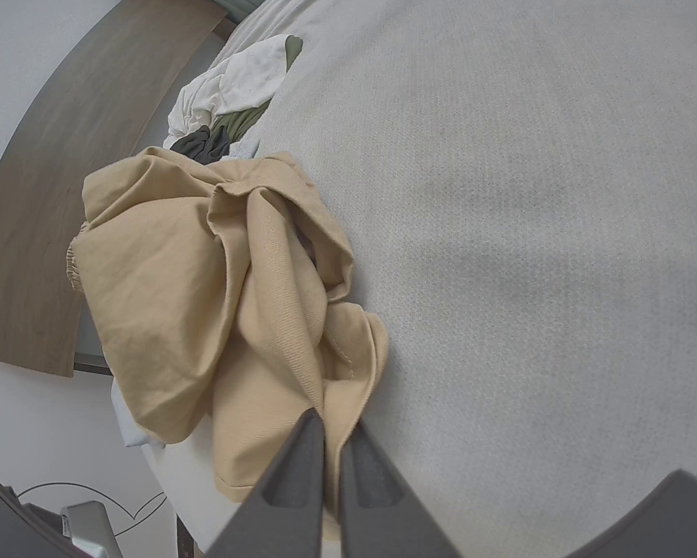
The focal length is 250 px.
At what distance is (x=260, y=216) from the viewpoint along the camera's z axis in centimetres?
9.5

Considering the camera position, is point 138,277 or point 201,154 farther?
point 201,154

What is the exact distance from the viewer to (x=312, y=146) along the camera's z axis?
0.568 ft

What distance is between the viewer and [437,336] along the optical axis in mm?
96

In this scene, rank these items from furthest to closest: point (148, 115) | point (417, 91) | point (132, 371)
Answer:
1. point (148, 115)
2. point (417, 91)
3. point (132, 371)

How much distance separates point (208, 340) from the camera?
0.329 ft

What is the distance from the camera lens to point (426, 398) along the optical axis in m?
0.092

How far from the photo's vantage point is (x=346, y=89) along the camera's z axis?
0.169 meters

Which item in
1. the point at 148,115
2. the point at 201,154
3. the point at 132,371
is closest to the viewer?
the point at 132,371

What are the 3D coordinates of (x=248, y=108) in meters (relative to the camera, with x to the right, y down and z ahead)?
(-0.118, -0.208, 0.257)

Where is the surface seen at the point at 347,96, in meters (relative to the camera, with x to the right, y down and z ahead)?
(0.001, -0.138, 0.166)

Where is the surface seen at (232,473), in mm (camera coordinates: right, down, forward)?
(-47, 82, 84)

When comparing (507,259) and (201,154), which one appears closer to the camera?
(507,259)

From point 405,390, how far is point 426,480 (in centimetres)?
3.7

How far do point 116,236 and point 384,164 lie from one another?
0.470 ft

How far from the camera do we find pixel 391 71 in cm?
14.6

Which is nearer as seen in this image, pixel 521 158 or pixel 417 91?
pixel 521 158

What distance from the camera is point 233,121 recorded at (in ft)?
0.890

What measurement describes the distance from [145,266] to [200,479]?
0.197 metres

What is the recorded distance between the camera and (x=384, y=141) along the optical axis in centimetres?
13.4

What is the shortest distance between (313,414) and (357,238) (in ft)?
0.281

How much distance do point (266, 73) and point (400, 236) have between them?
303 millimetres

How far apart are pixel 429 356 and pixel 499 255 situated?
4.7 centimetres
